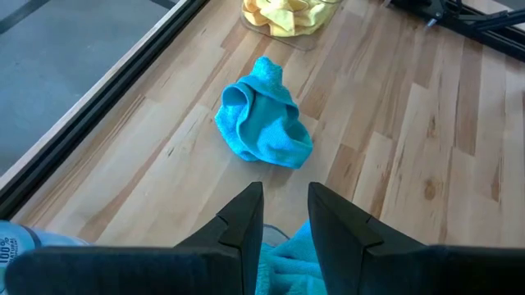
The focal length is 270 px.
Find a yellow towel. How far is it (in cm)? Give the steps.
Pixel: (294, 17)
Endpoints: (246, 18), (330, 18)
Size in pixels = 330 - 246 = 84 px
True size ≈ 14.8 cm
Depth = focal length · true size / size in pixels = 270 · 14.8 / 84 = 47.6 cm
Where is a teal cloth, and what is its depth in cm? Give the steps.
Pixel: (263, 131)
Endpoints: (241, 77), (277, 164)
Size in pixels = √((277 - 241)² + (164 - 77)²) = 94 px
True size ≈ 12.5 cm
Depth = focal length · true size / size in pixels = 270 · 12.5 / 94 = 35.9 cm
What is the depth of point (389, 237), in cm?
6.2
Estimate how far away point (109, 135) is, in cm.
35.8
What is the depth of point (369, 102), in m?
0.458
